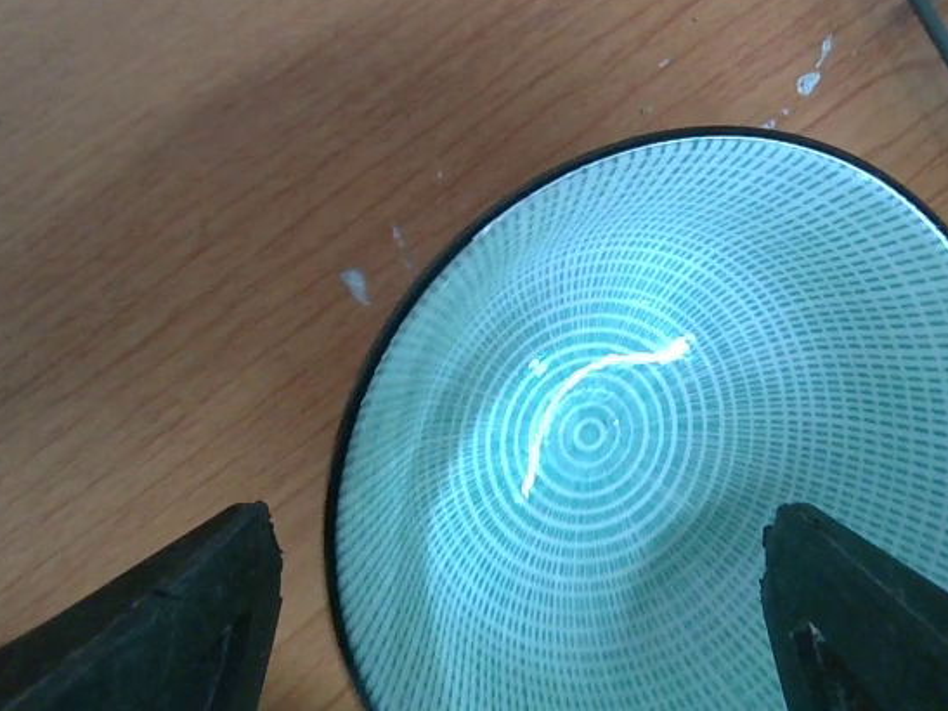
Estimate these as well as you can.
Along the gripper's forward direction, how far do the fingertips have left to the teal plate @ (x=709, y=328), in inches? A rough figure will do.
Around 2 inches to go.
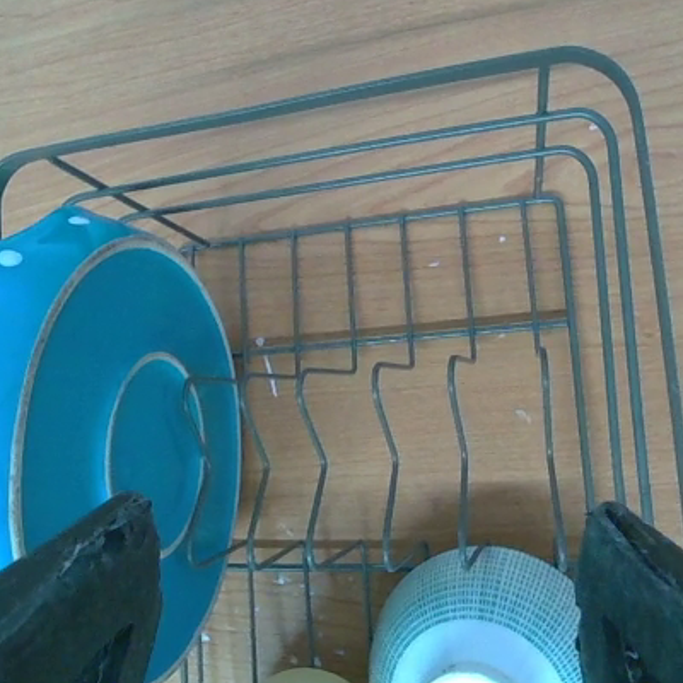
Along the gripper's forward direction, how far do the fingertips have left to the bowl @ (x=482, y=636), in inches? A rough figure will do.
Around 4 inches to go.
